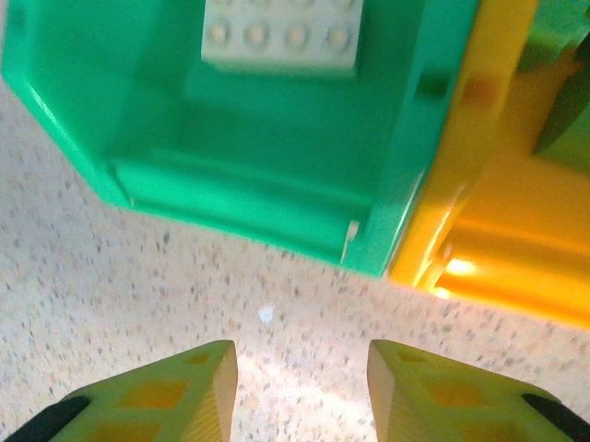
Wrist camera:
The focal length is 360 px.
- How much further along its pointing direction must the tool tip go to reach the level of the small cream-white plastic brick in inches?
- approximately 3.4 inches
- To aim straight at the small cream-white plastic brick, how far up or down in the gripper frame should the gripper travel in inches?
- 3.0 inches up
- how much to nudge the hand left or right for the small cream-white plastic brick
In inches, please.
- 0.1 inches right
